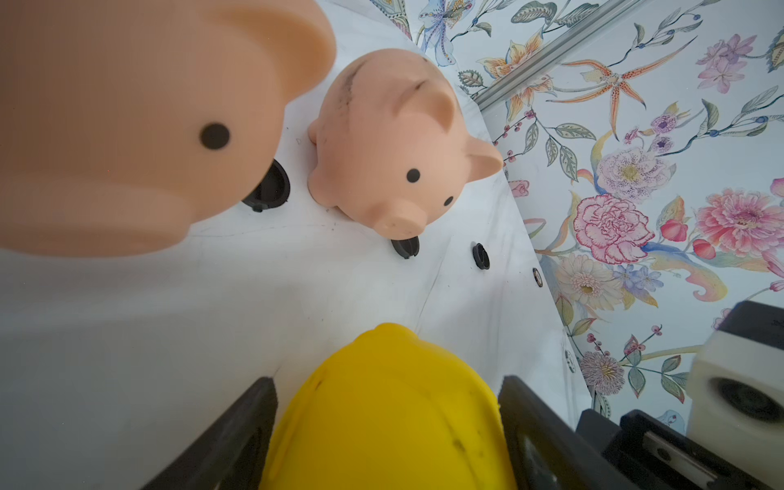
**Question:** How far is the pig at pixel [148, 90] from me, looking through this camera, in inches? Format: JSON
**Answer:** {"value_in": 2.2}

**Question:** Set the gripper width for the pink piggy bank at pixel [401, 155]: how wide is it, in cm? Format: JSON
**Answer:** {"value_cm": 10.6}

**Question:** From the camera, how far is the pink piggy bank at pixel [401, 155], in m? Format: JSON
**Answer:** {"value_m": 0.145}

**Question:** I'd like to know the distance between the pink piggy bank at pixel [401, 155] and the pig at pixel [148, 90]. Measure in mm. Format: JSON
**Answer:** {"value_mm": 106}

